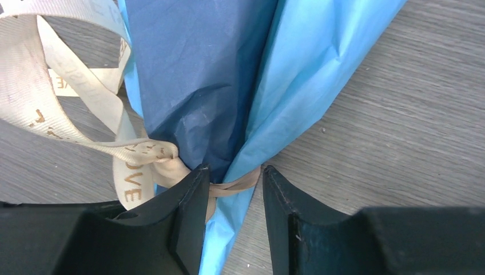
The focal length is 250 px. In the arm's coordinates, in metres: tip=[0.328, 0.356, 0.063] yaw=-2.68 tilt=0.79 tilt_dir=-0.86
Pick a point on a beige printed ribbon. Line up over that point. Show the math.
Beige printed ribbon: pixel (147, 161)
Where the gripper would land: (234, 170)
Gap right in the picture ≈ -0.043 m
Gap up in the picture ≈ 0.007 m
Picture right, in the arm's axes = (cos(yaw), sin(yaw)) = (cos(-2.68), sin(-2.68)) = (-0.895, -0.445)
Picture up, in the arm's axes = (-sin(yaw), cos(yaw)) = (0.445, -0.895)
Move = gap right × picture right + gap up × picture up = -0.043 × (-0.895, -0.445) + 0.007 × (0.445, -0.895) = (0.042, 0.013) m
Target = tip + move = (0.328, 0.356) + (0.042, 0.013) = (0.370, 0.369) m
Distance to move = √(0.042² + 0.013²) = 0.044 m
Already lined up (within 0.02 m)? 0.044 ≥ 0.02, so no
